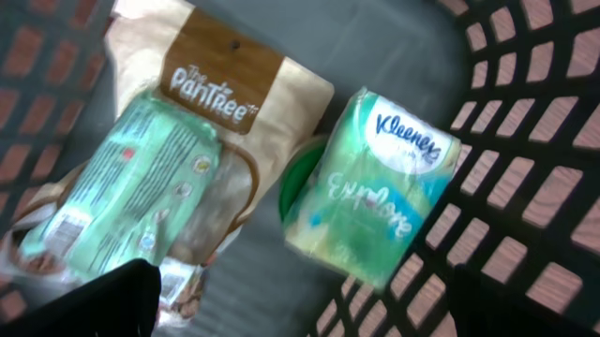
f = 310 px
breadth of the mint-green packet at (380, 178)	5.1 cm
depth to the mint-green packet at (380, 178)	12.6 cm
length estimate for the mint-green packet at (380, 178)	7.4 cm
